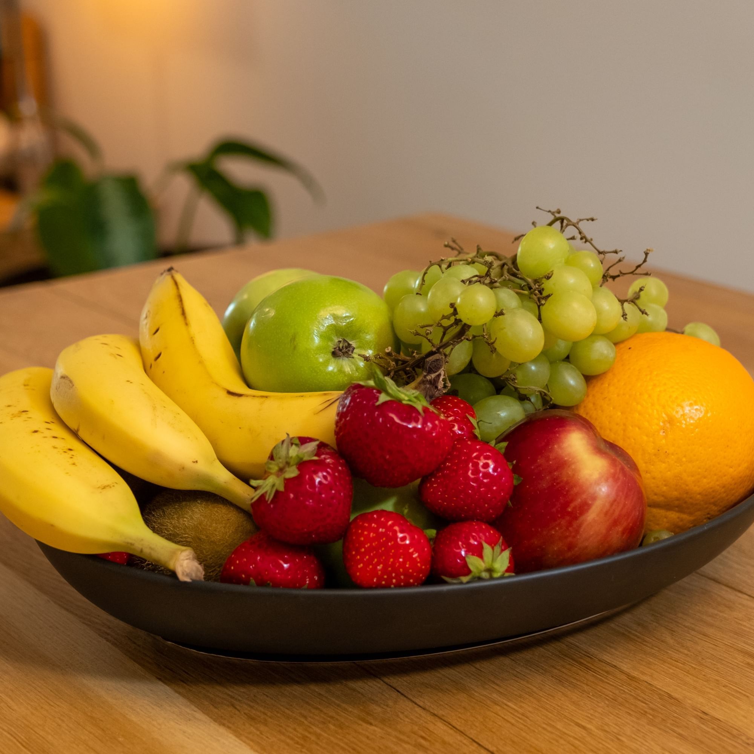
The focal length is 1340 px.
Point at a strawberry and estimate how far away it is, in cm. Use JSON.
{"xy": [389, 432], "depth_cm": 57.1}
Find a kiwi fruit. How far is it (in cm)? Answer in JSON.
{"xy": [198, 527], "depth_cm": 60.7}
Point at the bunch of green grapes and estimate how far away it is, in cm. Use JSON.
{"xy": [522, 322], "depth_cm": 64.1}
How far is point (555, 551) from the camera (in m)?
0.596
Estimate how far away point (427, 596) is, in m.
0.551
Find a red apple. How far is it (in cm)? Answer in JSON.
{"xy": [569, 493], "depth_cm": 59.8}
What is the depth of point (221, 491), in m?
0.609
